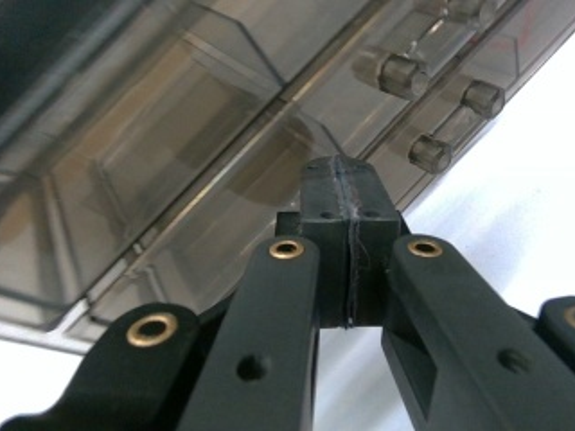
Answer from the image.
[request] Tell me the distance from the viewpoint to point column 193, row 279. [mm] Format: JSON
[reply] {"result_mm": 105}
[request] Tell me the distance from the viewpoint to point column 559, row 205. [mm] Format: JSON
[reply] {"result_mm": 113}
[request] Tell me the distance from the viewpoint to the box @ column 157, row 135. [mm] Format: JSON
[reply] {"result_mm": 81}
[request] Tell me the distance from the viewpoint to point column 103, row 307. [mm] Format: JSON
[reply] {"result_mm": 95}
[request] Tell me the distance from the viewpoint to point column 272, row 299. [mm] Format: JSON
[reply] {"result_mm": 63}
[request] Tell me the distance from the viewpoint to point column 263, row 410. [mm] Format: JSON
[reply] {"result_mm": 45}
